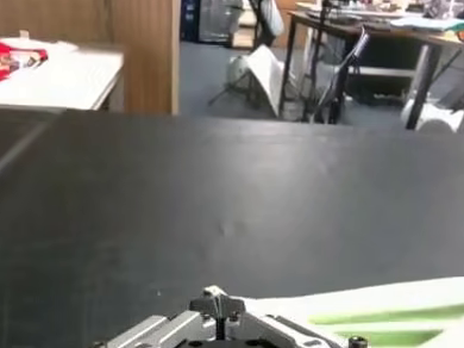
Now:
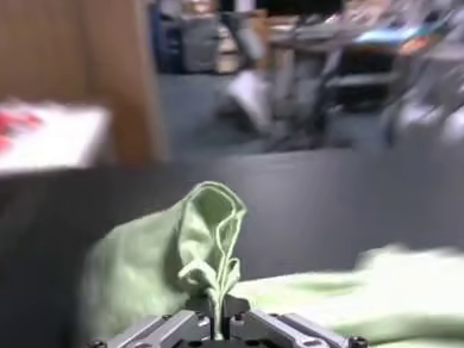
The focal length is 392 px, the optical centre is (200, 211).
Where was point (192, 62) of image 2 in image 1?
[206, 31]
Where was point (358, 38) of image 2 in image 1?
[395, 22]
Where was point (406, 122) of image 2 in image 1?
[427, 118]
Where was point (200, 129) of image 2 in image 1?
[209, 101]
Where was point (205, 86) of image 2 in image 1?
[218, 57]
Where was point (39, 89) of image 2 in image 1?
[47, 28]
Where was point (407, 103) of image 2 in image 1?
[427, 100]
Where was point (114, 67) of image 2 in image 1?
[134, 11]
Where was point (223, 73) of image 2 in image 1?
[237, 47]
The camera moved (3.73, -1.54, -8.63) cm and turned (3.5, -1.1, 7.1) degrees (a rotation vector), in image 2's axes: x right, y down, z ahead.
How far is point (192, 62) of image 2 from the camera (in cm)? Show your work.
In image 1: (206, 31)
Lens distortion: small
Without the rotation = (206, 31) rotated by (-3.5, 1.1, -7.1) degrees = (193, 59)
Shift in y = 59 - 62 = -3 px, too small to triangulate
Depth by eye: about 600.4 cm
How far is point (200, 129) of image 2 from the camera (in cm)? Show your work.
In image 1: (209, 101)
Lens distortion: small
Without the rotation = (209, 101) rotated by (-3.5, 1.1, -7.1) degrees = (204, 126)
Shift in x = 204 - 200 = 4 px, too small to triangulate
Depth by eye: about 352.6 cm
